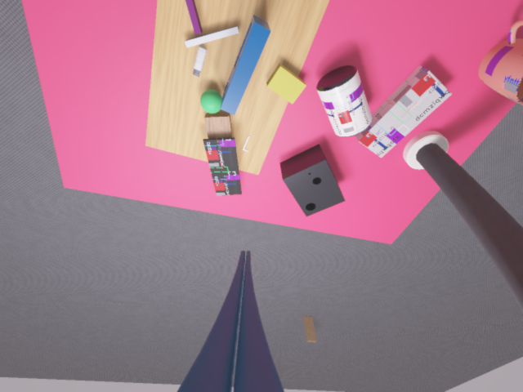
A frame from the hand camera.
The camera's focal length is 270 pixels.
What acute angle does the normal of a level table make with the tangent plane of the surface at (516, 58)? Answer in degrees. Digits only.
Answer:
2
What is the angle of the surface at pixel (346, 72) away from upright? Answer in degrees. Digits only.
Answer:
1
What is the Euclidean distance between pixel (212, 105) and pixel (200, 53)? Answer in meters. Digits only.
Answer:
0.09
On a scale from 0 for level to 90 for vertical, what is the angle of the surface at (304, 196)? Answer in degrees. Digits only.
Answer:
0
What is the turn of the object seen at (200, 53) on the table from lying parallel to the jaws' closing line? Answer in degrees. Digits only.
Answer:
68
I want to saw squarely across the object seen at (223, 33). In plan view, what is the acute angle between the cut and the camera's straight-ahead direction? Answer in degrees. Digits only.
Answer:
13
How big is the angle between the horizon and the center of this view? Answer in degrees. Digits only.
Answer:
50
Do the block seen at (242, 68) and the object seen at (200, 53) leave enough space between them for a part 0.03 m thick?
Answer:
Yes.
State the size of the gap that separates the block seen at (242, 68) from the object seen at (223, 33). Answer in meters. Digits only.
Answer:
0.01
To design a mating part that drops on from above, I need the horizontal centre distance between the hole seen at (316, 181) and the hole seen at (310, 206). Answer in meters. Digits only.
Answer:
0.08
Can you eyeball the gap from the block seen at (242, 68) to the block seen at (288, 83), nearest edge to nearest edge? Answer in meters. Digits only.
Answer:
0.04
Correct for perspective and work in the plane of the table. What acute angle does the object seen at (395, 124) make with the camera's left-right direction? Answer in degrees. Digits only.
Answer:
55
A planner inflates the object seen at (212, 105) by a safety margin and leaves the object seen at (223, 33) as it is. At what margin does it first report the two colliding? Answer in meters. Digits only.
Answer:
0.07
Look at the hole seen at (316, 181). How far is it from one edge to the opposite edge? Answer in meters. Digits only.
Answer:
0.02
